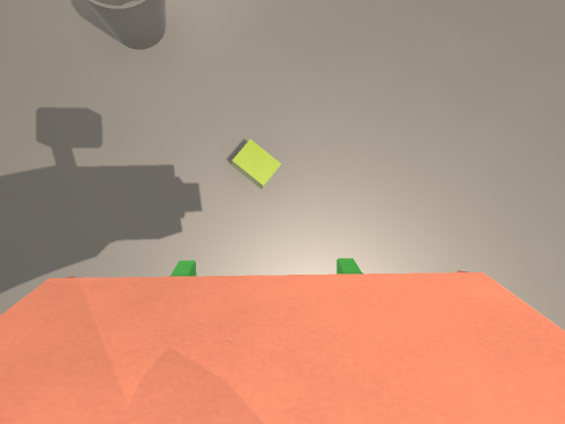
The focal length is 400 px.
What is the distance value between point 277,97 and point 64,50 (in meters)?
0.241

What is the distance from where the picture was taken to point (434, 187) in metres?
0.466

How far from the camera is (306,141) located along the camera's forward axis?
45.3 cm

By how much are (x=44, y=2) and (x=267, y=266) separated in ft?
1.258

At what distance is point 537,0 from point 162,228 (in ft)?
1.781

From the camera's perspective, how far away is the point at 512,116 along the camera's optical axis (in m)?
0.491

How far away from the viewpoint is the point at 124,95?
43.1cm

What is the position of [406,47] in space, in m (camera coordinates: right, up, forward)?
(0.148, 0.198, 0.484)

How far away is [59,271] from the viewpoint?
0.399 meters

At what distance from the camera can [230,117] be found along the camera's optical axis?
0.444m

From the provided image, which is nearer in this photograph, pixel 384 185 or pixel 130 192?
pixel 130 192

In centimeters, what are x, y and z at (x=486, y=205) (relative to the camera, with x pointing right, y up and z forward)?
(23.8, 0.7, 47.2)

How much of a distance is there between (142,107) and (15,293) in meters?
0.234

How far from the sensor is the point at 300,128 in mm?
454

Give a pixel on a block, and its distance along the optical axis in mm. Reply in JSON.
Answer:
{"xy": [255, 164], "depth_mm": 418}

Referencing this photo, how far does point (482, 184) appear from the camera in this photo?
47.5 centimetres
